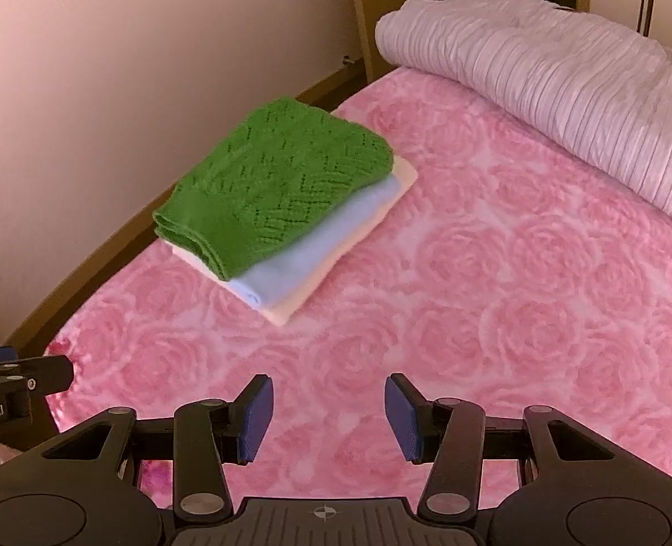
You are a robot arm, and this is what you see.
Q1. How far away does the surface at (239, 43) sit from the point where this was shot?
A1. approx. 138.9 centimeters

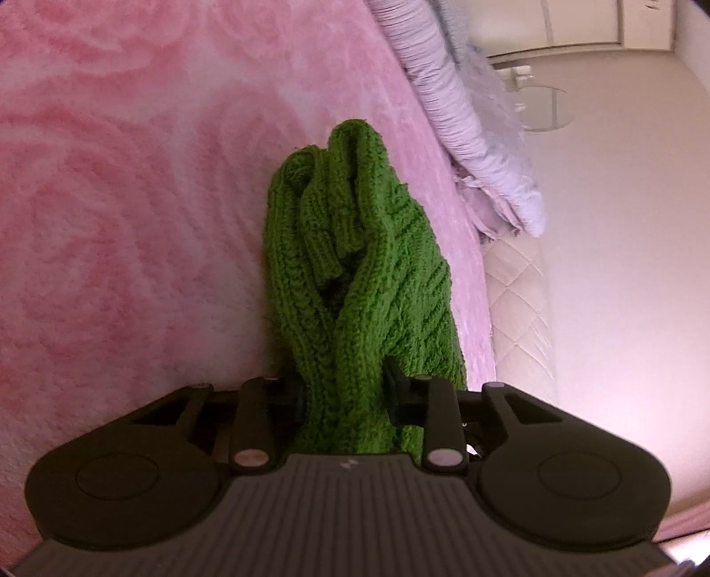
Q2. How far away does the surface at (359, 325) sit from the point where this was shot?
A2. approx. 12.1 centimeters

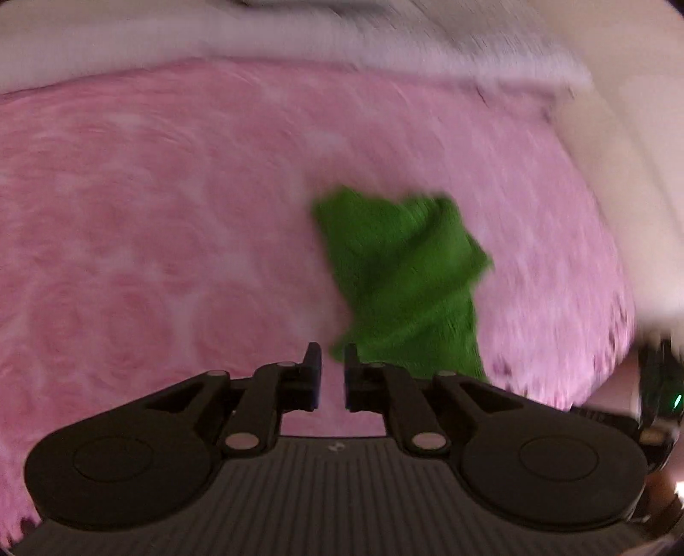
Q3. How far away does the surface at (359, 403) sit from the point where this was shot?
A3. approx. 10.0 centimeters

